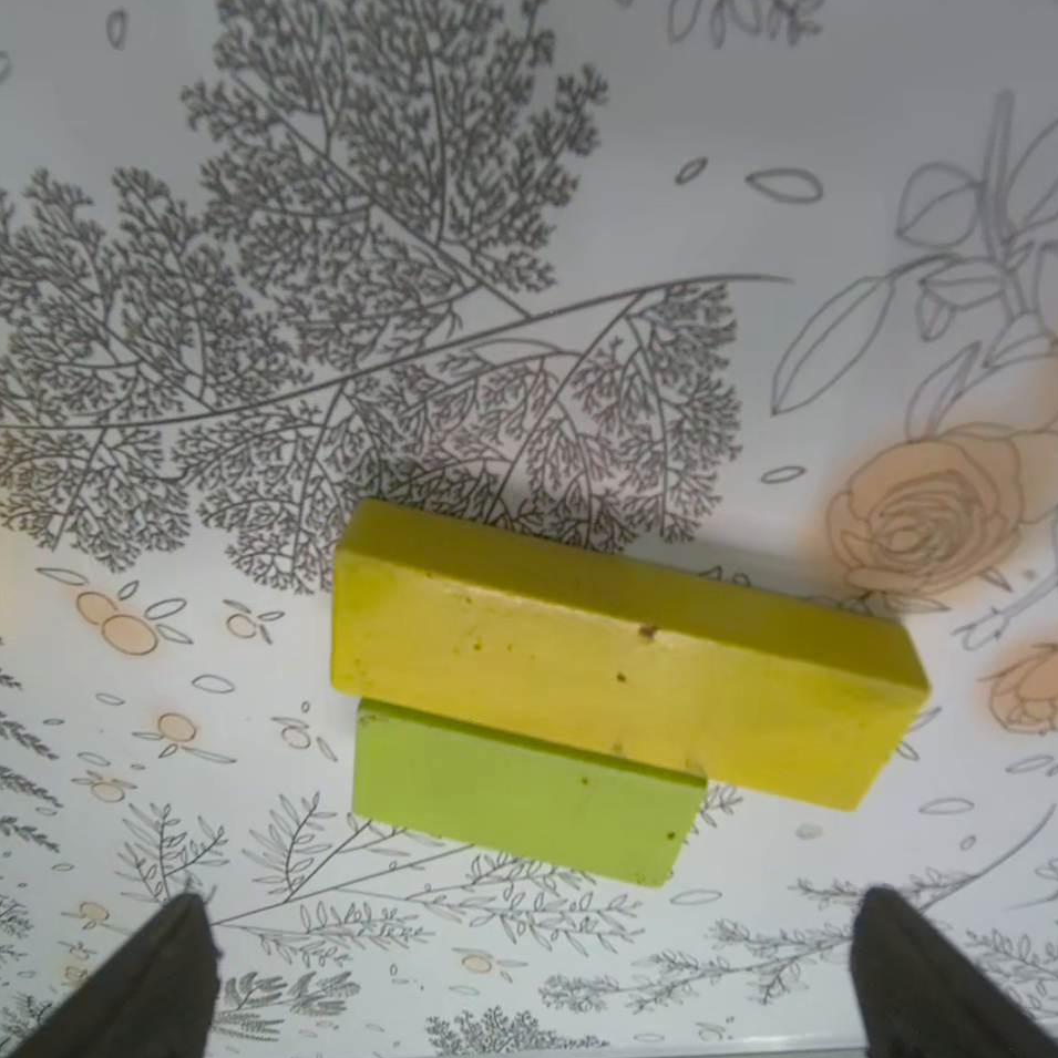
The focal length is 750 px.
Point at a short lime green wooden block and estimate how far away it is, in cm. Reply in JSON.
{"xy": [458, 781], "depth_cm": 13.1}
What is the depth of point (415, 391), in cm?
10.8
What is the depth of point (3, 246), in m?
0.105
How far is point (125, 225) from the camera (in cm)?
10.1
